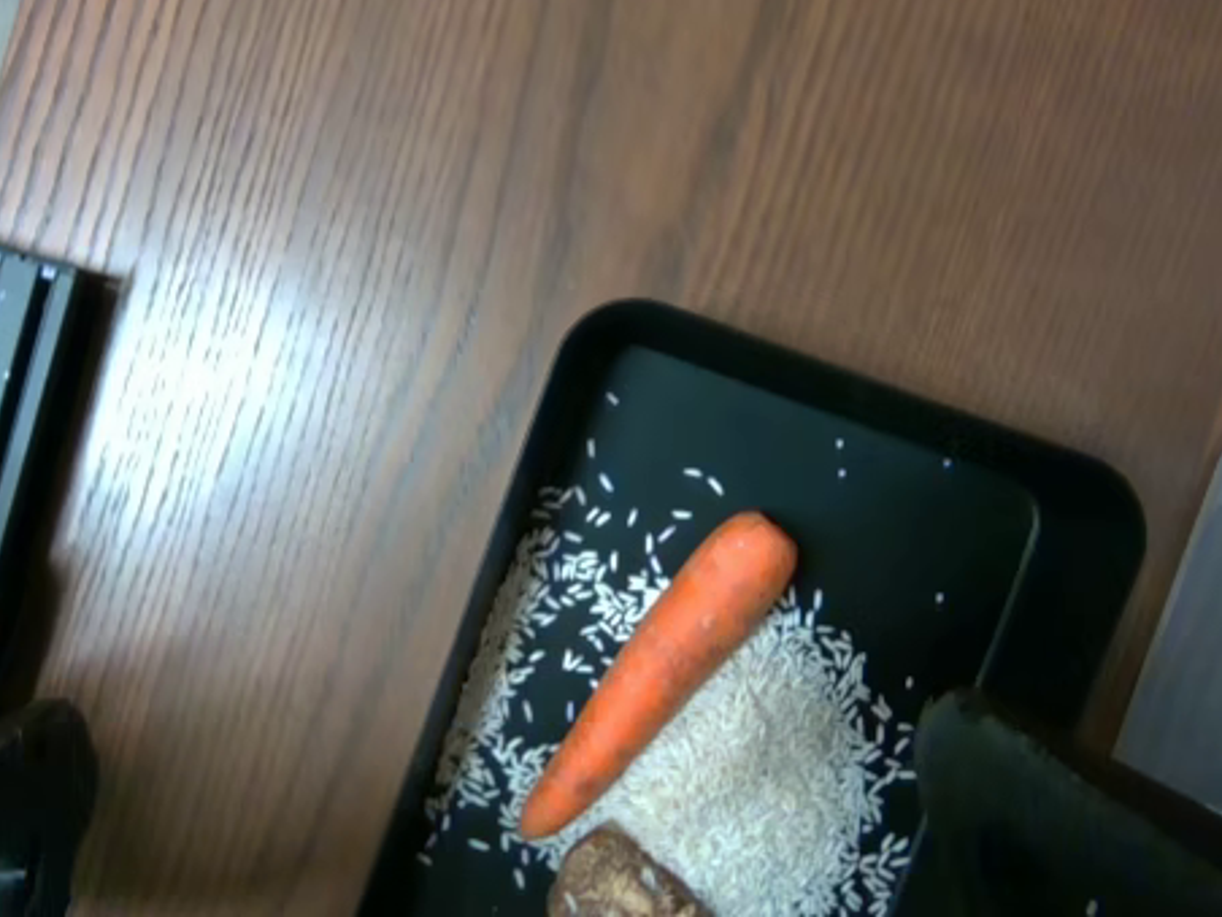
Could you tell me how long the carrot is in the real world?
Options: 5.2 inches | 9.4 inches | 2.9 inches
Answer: 5.2 inches
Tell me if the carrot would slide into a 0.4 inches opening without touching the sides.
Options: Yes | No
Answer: No
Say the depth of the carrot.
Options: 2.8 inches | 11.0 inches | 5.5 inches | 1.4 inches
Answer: 11.0 inches
